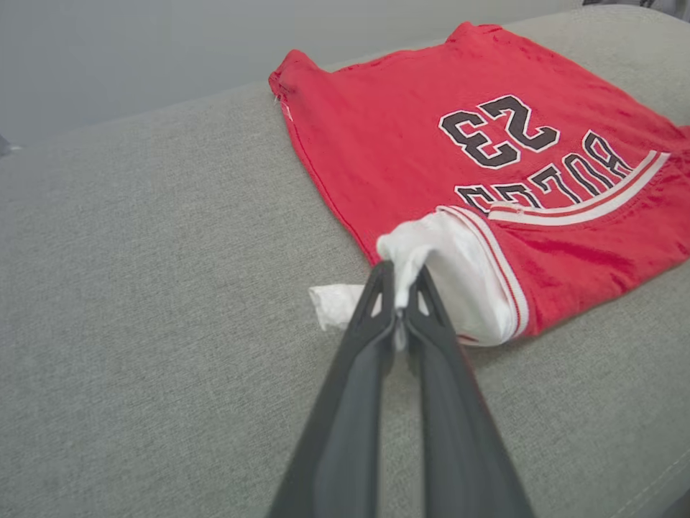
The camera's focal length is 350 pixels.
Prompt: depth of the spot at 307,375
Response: The depth is 20.4 centimetres.

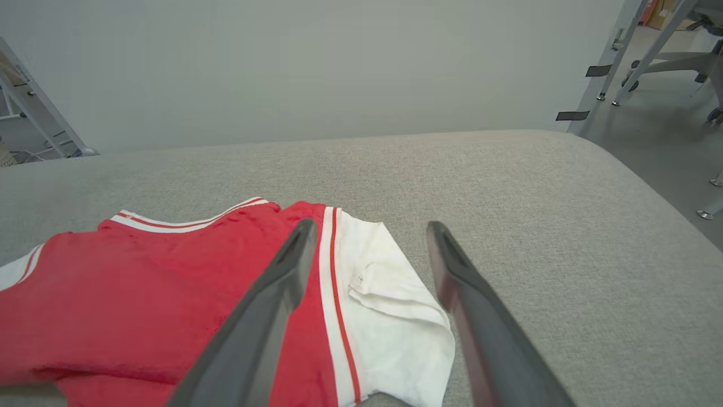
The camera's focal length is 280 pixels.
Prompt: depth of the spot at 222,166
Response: The depth is 35.8 centimetres.

